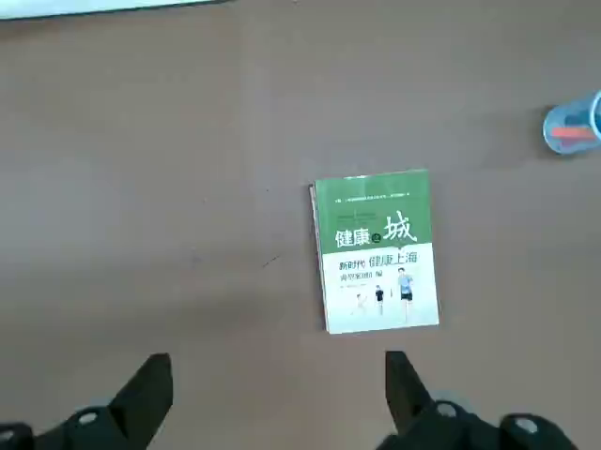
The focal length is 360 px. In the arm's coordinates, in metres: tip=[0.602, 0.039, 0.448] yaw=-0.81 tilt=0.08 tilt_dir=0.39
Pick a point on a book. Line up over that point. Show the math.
Book: pixel (370, 217)
Spot straight below the gripper: (289, 250)
Offset right in the image ≈ 0.123 m
Offset up in the image ≈ 0.053 m
Image right, in the arm's axes = (cos(yaw), sin(yaw)) = (cos(-0.81), sin(-0.81)) = (0.689, -0.724)
Image up, in the arm's axes = (-sin(yaw), cos(yaw)) = (0.724, 0.689)
Move = offset right · image right + offset up · image up = 0.123 · (0.689, -0.724) + 0.053 · (0.724, 0.689) = (0.123, -0.053) m
Goal = tip + move = (0.602, 0.039) + (0.123, -0.053) = (0.725, -0.014) m
Length of the move = √(0.123² + (-0.053)²) = 0.134 m
Lined up before moving (within 0.02 m)? 0.134 ≥ 0.02, so no
